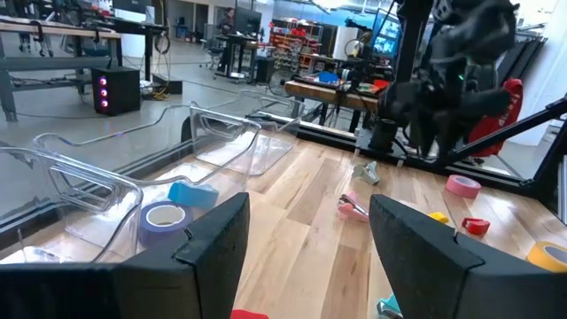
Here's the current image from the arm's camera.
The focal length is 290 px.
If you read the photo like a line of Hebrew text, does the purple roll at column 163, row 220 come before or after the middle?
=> After
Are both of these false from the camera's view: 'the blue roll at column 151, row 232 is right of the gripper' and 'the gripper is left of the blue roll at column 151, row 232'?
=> Yes
